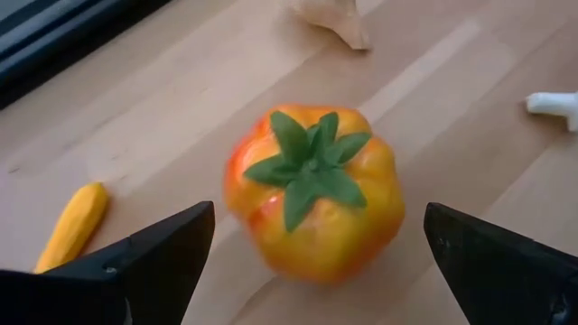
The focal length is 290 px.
If the photo is cropped starting at the upper edge, would the garlic bulb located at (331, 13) be removed before the orange tomato located at (313, 199)?
yes

Would a student be correct in claiming the camera is closer to the garlic bulb than to the orange tomato located at (313, 199)?
no

Someone ordered these by distance from the lens, farthest first: the garlic bulb, then the orange-yellow tomato located at (320, 253). Is that correct or wrong?
correct

Cropping slivers off the image's lower edge, which object is lost sooner, the orange tomato located at (313, 199) or the garlic bulb?
the orange tomato

